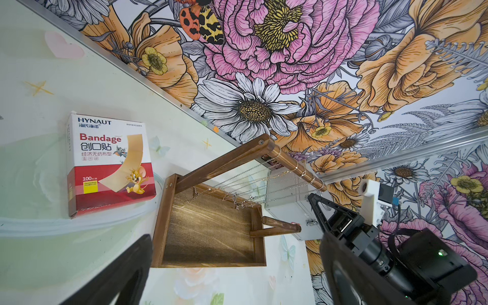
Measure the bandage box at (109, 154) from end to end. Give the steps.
Real size ~ 13.3 cm
Endpoints: (107, 118), (112, 207)
Size in the image = sqrt((112 - 107)**2 + (207 - 118)**2) = 89 px
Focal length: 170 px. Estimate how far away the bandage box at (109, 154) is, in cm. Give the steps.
Distance = focal length * real size / size in the image = 170 * 13.3 / 89 = 25.4 cm
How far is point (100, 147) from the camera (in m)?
0.257
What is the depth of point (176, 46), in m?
0.372
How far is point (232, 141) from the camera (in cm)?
62.3
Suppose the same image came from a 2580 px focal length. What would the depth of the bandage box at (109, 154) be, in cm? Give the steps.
Distance = focal length * real size / size in the image = 2580 * 13.3 / 89 = 385.6 cm
